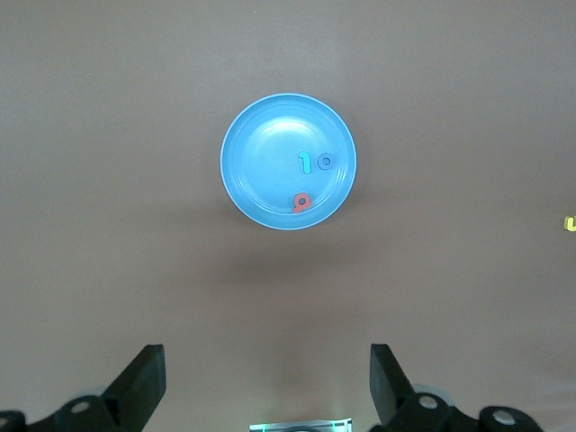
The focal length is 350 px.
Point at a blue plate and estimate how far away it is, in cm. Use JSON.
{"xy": [289, 152], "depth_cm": 52.2}
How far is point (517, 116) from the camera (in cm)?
52.0
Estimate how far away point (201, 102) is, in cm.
50.3
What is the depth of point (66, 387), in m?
0.621
